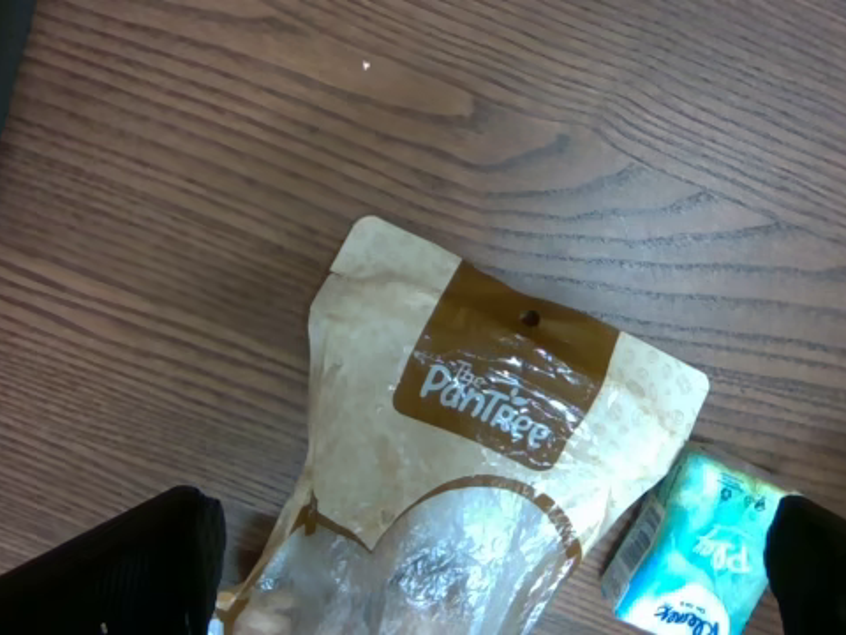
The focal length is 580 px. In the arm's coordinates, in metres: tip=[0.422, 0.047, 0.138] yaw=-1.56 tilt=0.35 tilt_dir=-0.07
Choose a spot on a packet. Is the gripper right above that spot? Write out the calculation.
Packet: at (501, 415)
Spot straight below the gripper: (478, 377)
Error right in the image ≈ 0.009 m
Error up in the image ≈ -0.015 m
Image right, in the arm's axes = (cos(yaw), sin(yaw)) = (cos(-1.56), sin(-1.56)) = (0.011, -1.000)
Image up, in the arm's axes = (-sin(yaw), cos(yaw)) = (1.000, 0.011)
Move = error right × image right + error up × image up = 0.009 × (0.011, -1.000) + (-0.015) × (1.000, 0.011) = (-0.015, -0.009) m
New position = tip + move = (0.422, 0.047) + (-0.015, -0.009) = (0.407, 0.038) m
Distance to move = √((-0.015)² + (-0.009)²) = 0.017 m
Lined up (within 0.02 m)? 0.017 < 0.02, so yes
